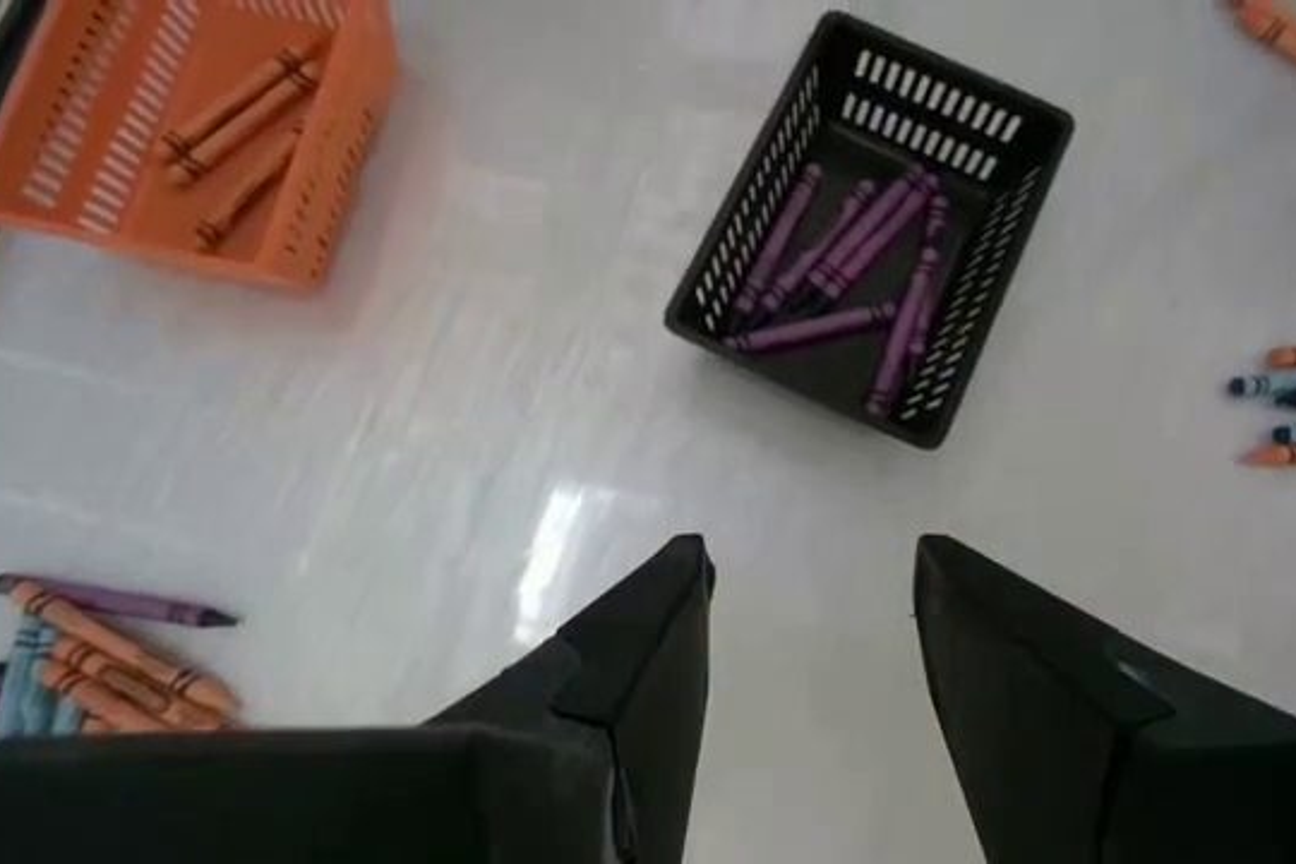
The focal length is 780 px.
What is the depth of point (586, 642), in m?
0.07
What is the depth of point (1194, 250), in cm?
36.2
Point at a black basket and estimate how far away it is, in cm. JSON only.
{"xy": [882, 109], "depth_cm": 34.3}
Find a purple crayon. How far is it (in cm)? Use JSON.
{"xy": [97, 598], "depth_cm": 29.9}
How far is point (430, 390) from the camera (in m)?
0.33
